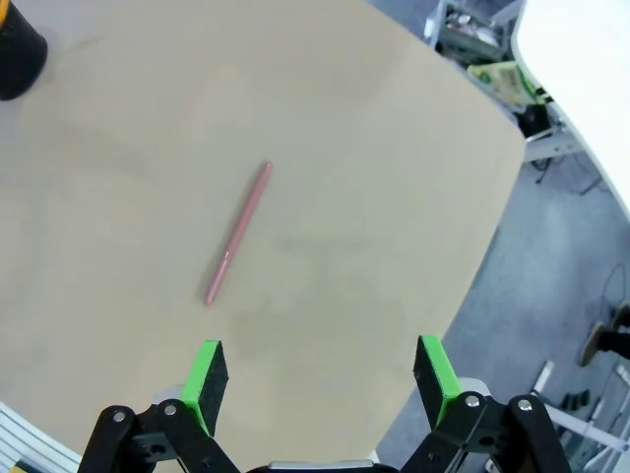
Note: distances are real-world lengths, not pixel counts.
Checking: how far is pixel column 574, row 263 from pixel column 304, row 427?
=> 200.7 cm.
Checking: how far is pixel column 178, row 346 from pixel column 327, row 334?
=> 14.4 cm.
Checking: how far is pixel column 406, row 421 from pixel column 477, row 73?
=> 155.1 cm.
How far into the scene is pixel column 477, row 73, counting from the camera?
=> 127.1 cm.
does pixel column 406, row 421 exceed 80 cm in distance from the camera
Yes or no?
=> Yes.
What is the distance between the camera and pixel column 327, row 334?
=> 34.5 cm.
